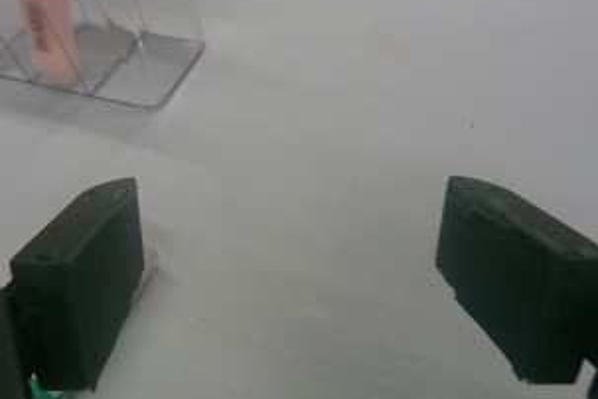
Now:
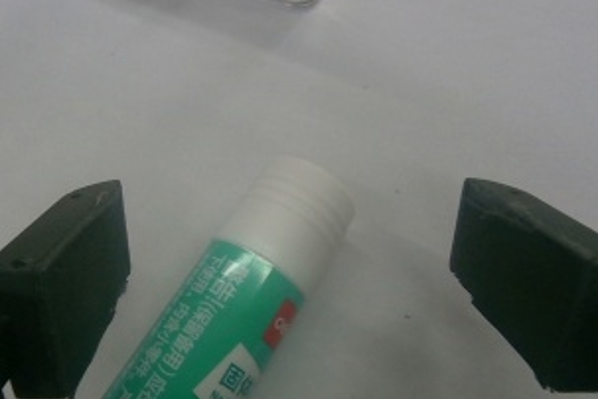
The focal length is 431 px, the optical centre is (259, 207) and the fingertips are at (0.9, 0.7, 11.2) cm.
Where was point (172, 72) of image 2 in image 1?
[60, 166]
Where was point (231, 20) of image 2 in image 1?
[105, 124]
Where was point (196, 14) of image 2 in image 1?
[80, 122]
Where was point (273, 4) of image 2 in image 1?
[134, 110]
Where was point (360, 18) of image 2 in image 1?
[195, 113]
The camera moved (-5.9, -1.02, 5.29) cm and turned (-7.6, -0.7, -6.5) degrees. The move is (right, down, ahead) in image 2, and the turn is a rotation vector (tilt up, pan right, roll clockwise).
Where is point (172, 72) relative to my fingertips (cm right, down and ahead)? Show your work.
In image 1: (60, 166)
Lens distortion: small
Corrected for the turn = (60, 166) rotated by (7.6, 0.7, 6.5) degrees = (71, 85)
Shift in x = 71 - 172 = -101 px
Pixels from centre = 71 - 259 = -188 px
Depth = (focal length * move right - pixels from centre * move ahead) / shift = (431 * (-5.9) - (-188) * 5.29) / (-101) = (-2542.9 - (-994.52)) / (-101) = -1548.38 / (-101) = 15.3 cm
Right of the camera = (x - centre x) * depth / focal length = (172 - 259) * 15.3 / 431 = -3.1 cm
Down from the camera = (y - centre y) * depth / focal length = (72 - 207) * 15.3 / 431 = -4.8 cm
From the fingertips = (right, down, depth) - fingertips = (-3.1, -4.8, 15.3) - (0.9, 0.7, 11.2) = (-4.0, -5.5, 4.1) cm
If I closed now, would that point be between the fingertips? no
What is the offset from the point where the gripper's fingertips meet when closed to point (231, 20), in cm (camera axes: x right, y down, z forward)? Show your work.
In image 1: (105, 124)
Lens distortion: small
Corrected for the turn = (105, 124) rotated by (7.6, 0.7, 6.5) degrees = (119, 46)
Shift in x = 119 - 231 = -112 px
Pixels from centre = 119 - 259 = -140 px
Depth = (focal length * move right - pixels from centre * move ahead) / shift = (431 * (-5.9) - (-140) * 5.29) / (-112) = (-2542.9 - (-740.6)) / (-112) = -1802.3 / (-112) = 16.1 cm
Right of the camera = (x - centre x) * depth / focal length = (231 - 259) * 16.1 / 431 = -1.0 cm
Down from the camera = (y - centre y) * depth / focal length = (20 - 207) * 16.1 / 431 = -7.0 cm
From the fingertips = (right, down, depth) - fingertips = (-1.0, -7.0, 16.1) - (0.9, 0.7, 11.2) = (-1.9, -7.7, 4.9) cm
If I closed now, would that point be between the fingertips? no
